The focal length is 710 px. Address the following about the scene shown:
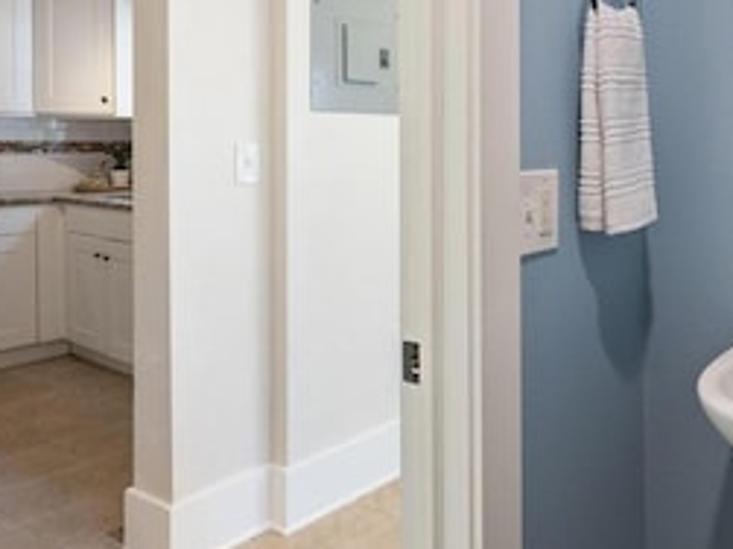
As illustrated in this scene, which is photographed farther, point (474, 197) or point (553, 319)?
point (553, 319)

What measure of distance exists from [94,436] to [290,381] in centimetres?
139

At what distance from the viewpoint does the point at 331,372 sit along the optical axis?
2718 millimetres

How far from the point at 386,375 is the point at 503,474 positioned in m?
1.81

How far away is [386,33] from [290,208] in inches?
31.1

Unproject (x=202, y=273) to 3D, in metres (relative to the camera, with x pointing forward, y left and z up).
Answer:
(2.43, 0.45, 0.02)

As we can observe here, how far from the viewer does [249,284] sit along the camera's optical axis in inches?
101

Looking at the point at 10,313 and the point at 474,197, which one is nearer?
the point at 474,197

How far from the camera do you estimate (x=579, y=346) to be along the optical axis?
49.5 inches

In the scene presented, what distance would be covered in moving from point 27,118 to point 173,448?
3160 millimetres

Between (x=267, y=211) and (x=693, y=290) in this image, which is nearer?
(x=693, y=290)

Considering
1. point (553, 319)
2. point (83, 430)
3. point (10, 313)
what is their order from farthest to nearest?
1. point (10, 313)
2. point (83, 430)
3. point (553, 319)

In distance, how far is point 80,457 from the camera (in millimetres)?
3433

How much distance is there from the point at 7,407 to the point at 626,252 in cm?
349

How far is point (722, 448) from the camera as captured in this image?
1.33 m

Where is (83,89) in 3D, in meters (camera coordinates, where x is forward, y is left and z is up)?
(4.44, 1.47, 1.07)

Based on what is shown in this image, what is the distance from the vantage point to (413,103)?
3.40ft

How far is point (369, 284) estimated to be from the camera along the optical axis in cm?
279

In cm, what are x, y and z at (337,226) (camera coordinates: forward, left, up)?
(266, 7, 18)

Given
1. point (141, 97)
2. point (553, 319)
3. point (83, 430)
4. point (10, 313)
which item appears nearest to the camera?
point (553, 319)

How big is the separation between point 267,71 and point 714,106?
5.33ft

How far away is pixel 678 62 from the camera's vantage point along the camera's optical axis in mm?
1299

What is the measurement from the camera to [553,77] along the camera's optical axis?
3.73ft
